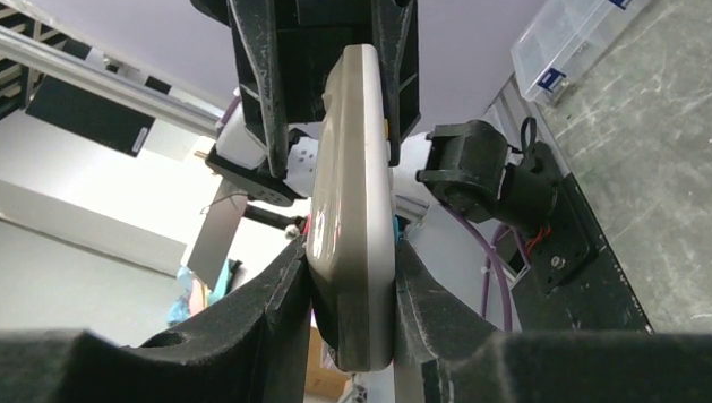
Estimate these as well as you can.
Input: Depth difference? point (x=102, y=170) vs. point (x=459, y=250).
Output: Approx. 2.88 m.
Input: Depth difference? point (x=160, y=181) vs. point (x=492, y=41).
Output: Approx. 2.94 m.
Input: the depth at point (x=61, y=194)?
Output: Approx. 3.36 m.
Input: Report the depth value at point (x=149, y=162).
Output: Approx. 3.74 m.
